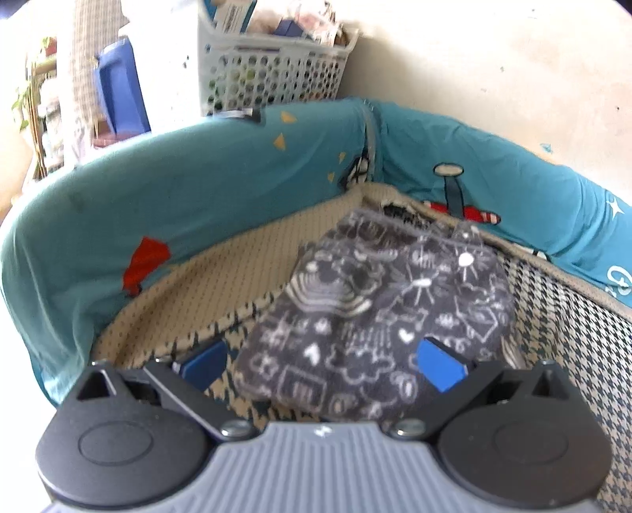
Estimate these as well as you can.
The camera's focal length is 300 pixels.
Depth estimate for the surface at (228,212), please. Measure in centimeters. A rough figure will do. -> The surface at (228,212) sits about 28cm away.
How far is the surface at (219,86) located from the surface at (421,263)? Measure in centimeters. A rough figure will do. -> It comes to 30cm.
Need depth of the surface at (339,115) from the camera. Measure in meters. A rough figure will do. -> Depth: 0.40m.
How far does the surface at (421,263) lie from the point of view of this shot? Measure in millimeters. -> 256mm, roughly.
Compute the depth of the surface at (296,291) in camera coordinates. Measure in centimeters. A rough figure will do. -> Around 21cm.
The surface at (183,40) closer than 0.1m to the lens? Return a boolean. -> false
